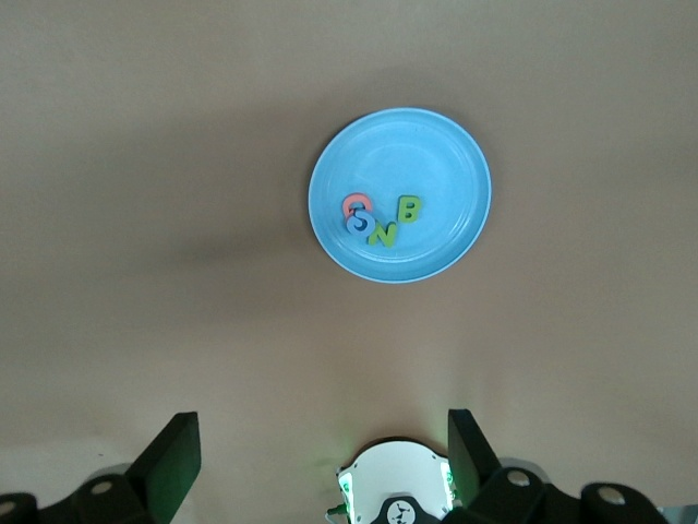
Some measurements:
Question: Aligning with the blue plate at x=406, y=153. Lateral correction? Vertical correction? A rough figure will do.
Answer: right by 7 cm, up by 14 cm

Question: Advance the TCP 40 cm along its approach direction: would it remain short of the blue plate at x=406, y=153? Answer yes or no.
Answer: no

